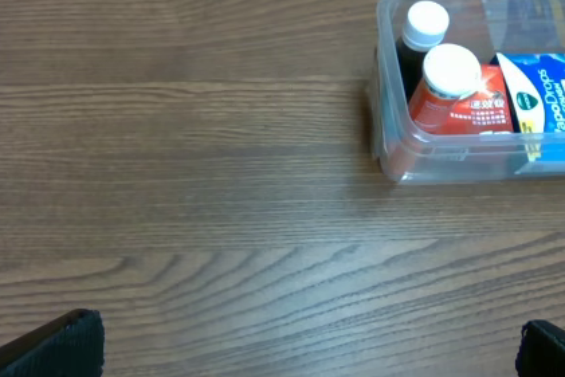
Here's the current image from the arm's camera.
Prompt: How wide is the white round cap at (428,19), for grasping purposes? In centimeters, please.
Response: about 2.7cm

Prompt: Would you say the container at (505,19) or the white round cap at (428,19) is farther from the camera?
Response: the container

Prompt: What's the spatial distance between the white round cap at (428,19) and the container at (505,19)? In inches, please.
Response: about 4.2in

